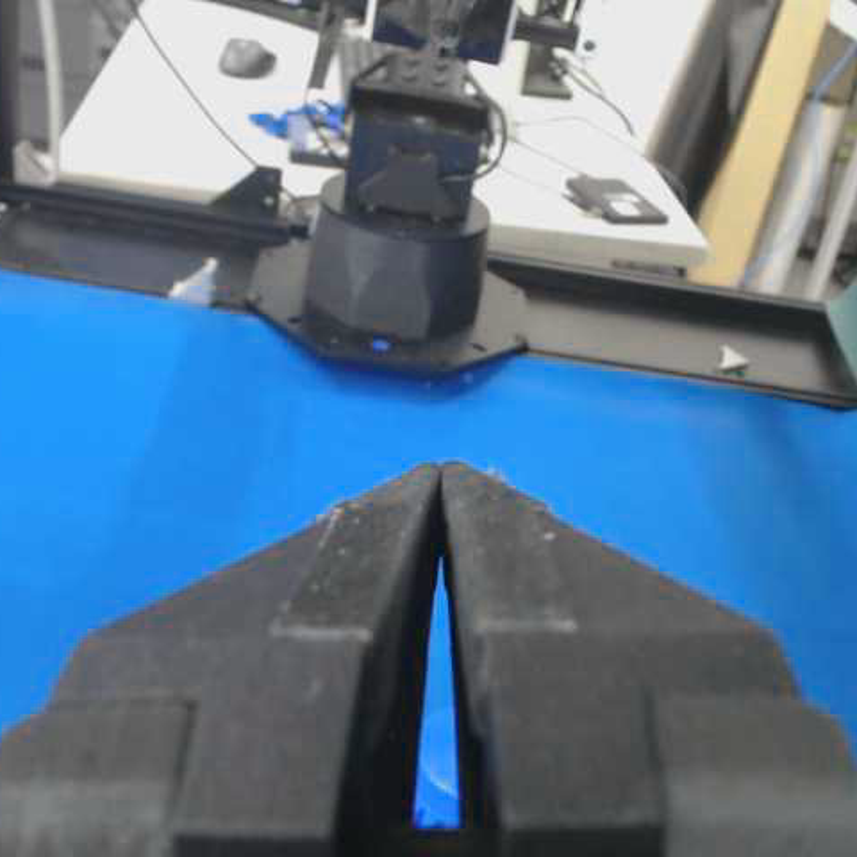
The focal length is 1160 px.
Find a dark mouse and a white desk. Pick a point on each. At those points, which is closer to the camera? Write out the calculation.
Dark mouse: at (249, 56), depth ≈ 141.0 cm
White desk: at (208, 108), depth ≈ 127.0 cm
Comparison: 127.0 < 141.0
Answer: white desk
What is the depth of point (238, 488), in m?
0.641
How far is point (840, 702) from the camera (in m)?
0.560
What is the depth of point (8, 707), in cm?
48.1
